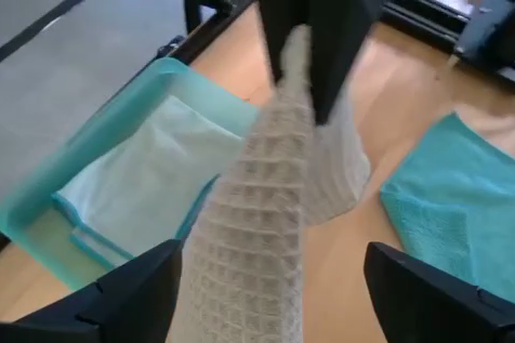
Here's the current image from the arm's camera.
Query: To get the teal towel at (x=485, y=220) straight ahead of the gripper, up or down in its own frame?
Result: Down
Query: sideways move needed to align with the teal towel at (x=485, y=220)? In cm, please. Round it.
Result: 28 centimeters to the right
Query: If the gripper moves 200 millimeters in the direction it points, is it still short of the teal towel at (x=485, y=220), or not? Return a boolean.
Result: True
